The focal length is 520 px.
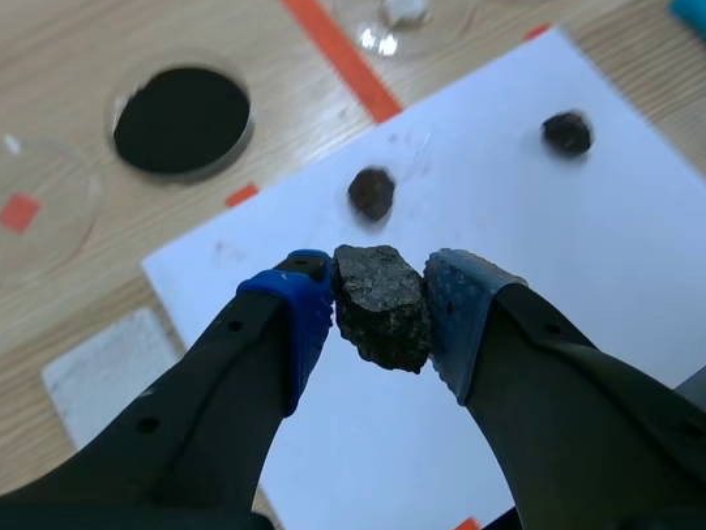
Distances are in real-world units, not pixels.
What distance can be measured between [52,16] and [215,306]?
23.3 cm

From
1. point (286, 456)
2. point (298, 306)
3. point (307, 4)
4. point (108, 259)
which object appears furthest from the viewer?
point (307, 4)

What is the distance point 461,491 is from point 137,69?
305 mm

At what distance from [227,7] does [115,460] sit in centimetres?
33.6

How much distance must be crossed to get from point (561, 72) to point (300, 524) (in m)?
0.298

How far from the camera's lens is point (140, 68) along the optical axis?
12.47 inches

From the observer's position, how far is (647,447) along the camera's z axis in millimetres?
72

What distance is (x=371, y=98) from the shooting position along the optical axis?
0.315 m

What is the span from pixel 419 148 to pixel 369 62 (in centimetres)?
6.8

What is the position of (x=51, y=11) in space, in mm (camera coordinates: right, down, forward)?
(-200, -168, 334)

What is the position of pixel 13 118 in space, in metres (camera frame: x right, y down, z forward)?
(-0.208, -0.090, 0.306)

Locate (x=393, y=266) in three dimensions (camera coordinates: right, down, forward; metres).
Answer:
(0.010, 0.001, 0.133)

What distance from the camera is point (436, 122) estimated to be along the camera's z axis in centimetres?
31.0

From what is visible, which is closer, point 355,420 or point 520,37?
point 355,420

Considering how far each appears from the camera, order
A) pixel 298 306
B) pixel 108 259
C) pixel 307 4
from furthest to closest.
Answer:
1. pixel 307 4
2. pixel 108 259
3. pixel 298 306

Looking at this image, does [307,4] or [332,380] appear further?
[307,4]

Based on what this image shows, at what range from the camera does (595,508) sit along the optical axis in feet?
0.271

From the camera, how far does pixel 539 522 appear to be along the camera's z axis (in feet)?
0.321

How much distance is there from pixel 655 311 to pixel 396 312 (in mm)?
212

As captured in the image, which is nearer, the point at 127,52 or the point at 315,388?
the point at 315,388

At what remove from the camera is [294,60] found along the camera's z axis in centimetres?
32.3

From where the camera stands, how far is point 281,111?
0.310 m

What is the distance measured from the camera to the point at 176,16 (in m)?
0.334
